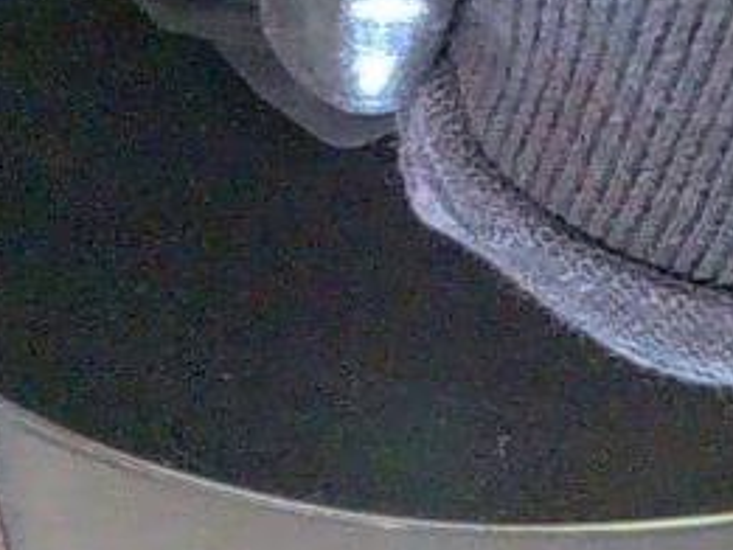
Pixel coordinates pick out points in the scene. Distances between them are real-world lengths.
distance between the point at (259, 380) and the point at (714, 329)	28.9 centimetres
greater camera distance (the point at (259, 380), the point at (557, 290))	the point at (259, 380)
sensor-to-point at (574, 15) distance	5.9 centimetres
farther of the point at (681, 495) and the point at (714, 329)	the point at (681, 495)
